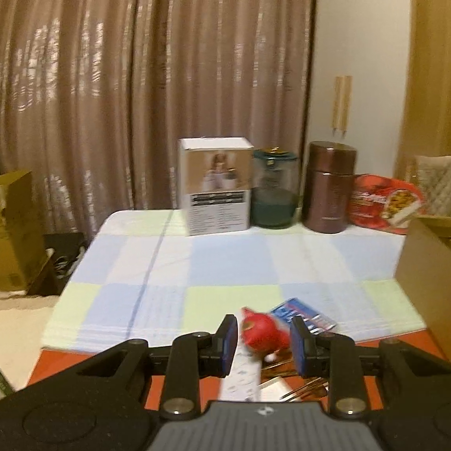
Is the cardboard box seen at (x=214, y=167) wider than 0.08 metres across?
Yes.
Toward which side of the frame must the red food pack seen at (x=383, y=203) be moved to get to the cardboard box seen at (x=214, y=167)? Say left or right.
Left.
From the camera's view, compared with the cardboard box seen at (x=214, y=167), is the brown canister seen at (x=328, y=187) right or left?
Right.
